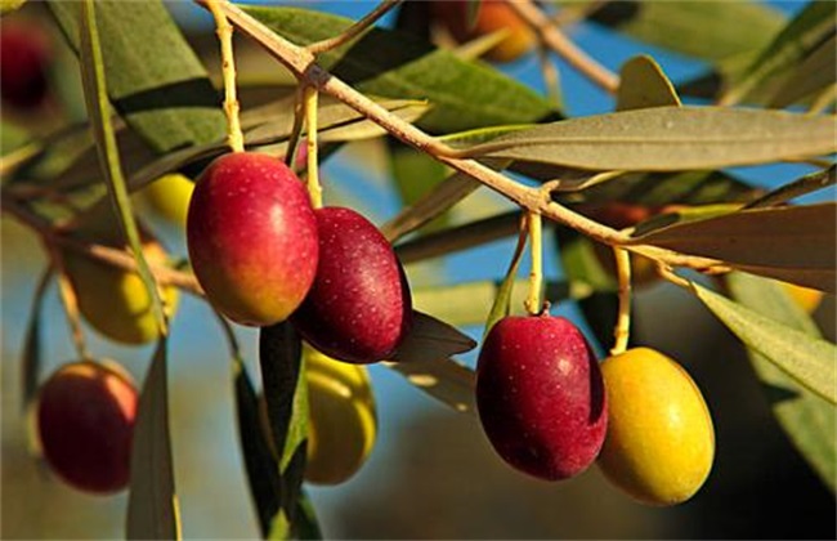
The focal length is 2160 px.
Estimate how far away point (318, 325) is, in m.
0.275
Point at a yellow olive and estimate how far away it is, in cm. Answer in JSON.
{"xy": [654, 428], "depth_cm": 29.0}
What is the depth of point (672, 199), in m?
0.367
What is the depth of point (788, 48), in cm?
41.1
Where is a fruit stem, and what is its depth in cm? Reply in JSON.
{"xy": [312, 147], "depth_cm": 28.4}
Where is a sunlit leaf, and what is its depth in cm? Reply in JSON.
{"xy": [667, 138], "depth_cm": 26.0}
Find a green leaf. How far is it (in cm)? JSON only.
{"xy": [413, 74], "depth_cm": 35.5}
